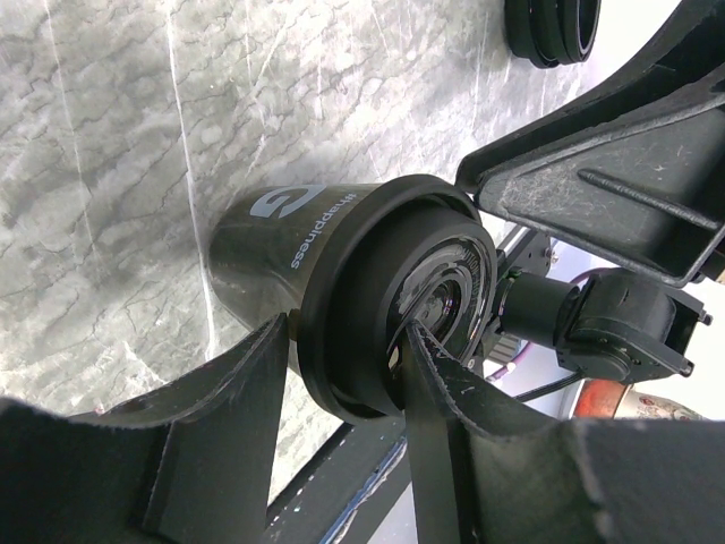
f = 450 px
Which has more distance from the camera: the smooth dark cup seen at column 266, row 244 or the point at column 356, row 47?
It's the point at column 356, row 47.
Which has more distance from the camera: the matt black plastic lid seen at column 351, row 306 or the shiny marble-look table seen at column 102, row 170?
It's the shiny marble-look table.
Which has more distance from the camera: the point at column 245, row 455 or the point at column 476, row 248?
It's the point at column 476, row 248.
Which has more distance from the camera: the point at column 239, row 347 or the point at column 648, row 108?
It's the point at column 648, row 108.
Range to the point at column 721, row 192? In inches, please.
Close to 5.8 inches.
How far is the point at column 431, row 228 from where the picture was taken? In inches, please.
I'd estimate 5.3 inches.
